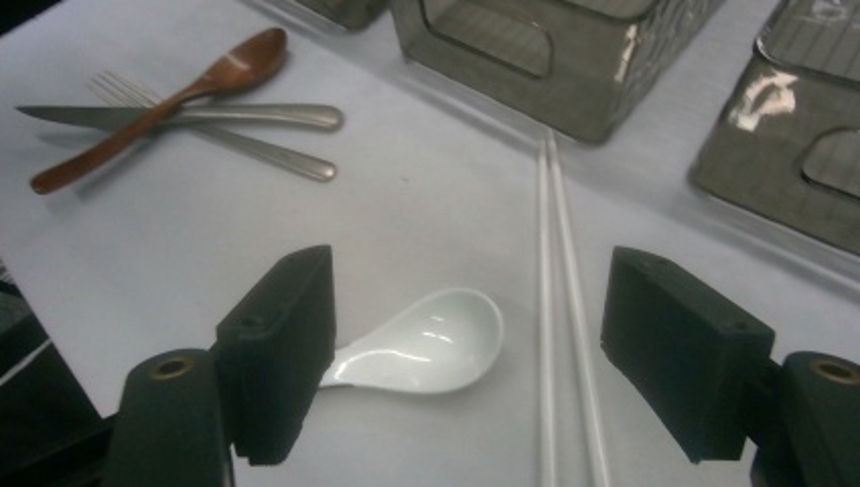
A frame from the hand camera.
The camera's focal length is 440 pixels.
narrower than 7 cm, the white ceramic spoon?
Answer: Yes.
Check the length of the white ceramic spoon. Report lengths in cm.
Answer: 7.0 cm.
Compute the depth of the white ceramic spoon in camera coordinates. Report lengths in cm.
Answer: 19.0 cm.
